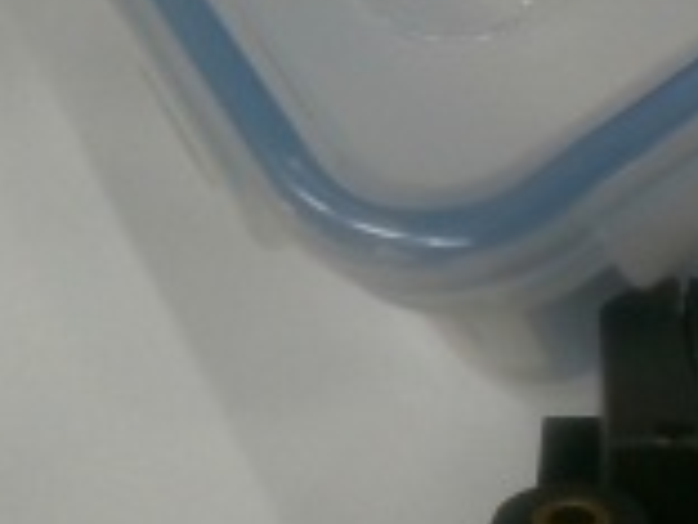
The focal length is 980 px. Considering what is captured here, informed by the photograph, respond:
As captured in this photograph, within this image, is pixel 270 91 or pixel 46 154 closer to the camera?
pixel 270 91

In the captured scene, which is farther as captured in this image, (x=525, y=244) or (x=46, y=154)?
(x=46, y=154)

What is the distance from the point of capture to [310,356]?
13.6 centimetres

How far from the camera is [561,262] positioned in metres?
0.079

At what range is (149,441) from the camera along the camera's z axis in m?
0.138

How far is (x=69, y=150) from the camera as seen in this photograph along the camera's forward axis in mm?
168

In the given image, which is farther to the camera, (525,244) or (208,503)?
(208,503)

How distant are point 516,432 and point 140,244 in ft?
0.214

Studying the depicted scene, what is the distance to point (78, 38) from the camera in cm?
17.9

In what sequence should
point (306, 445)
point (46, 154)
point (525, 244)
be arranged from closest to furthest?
point (525, 244) → point (306, 445) → point (46, 154)

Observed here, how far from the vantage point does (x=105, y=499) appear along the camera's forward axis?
0.137 metres

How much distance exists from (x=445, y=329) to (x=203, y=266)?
0.128 feet

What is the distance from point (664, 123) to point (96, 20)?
4.98 inches

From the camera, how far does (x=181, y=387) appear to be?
0.141 m

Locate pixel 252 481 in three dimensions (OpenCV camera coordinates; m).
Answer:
(-0.012, 0.028, 0.130)

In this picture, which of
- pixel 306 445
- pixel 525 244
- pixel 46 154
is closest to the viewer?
pixel 525 244

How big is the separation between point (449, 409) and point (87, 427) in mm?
51

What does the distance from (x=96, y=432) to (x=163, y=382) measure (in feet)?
0.036

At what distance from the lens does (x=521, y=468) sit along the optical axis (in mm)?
117

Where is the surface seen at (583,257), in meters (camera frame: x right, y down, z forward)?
(0.020, 0.000, 0.081)

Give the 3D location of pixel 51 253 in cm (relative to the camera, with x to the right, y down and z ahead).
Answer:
(-4.3, -0.1, 16.0)

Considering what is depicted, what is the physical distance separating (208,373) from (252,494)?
0.063 ft

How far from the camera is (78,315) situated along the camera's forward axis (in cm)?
15.2
